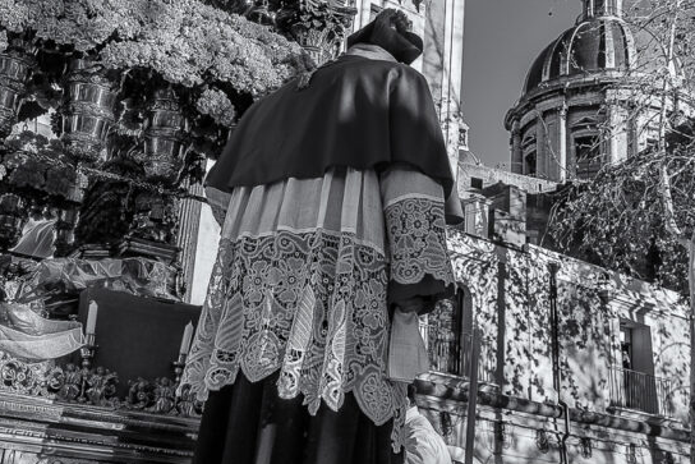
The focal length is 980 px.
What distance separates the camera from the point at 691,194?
693 inches

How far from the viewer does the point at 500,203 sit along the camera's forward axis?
27771 millimetres

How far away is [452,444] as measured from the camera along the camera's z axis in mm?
18723

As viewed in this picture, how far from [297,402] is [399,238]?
0.84 meters

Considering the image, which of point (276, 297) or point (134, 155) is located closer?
point (276, 297)

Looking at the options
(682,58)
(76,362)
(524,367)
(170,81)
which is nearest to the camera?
(76,362)

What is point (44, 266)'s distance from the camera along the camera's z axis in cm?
776

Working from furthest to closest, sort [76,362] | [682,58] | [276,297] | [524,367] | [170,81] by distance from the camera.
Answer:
[524,367] > [682,58] > [170,81] > [76,362] > [276,297]

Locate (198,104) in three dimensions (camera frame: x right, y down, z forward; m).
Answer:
(-1.07, -0.95, 7.48)

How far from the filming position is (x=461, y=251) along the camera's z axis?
66.8ft

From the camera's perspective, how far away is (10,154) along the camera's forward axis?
9605 millimetres

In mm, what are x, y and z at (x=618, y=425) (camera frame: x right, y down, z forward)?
(5998, 4286, 21182)

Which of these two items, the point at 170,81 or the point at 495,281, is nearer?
the point at 170,81

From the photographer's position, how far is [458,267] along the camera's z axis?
19.9m

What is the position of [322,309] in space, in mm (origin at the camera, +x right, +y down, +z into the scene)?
(-99, 344, 4436)

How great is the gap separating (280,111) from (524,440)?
1610cm

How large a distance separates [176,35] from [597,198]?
13605 millimetres

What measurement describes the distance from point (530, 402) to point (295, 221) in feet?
53.3

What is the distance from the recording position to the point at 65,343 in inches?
242

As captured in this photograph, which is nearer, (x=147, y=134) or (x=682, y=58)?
(x=147, y=134)

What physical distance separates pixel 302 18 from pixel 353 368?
409 centimetres

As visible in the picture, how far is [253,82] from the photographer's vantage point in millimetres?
7436

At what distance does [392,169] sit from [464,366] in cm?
1599
